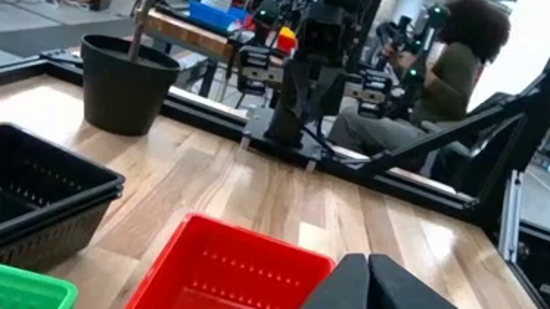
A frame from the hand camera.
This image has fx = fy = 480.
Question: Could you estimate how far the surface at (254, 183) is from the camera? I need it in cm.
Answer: approx. 64.2 centimeters

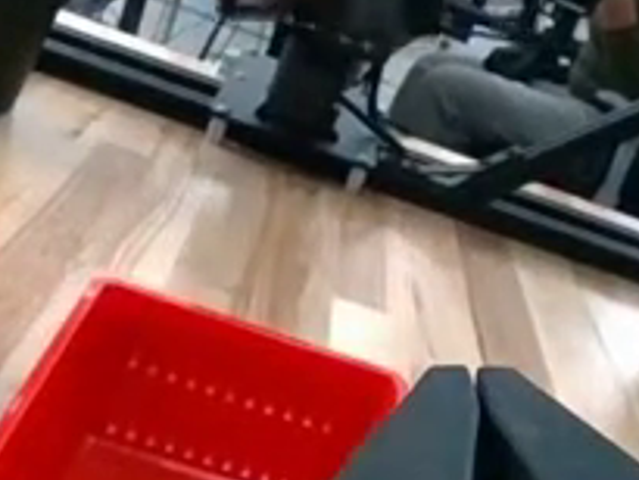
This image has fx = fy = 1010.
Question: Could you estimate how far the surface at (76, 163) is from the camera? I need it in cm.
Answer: approx. 62.8 centimeters

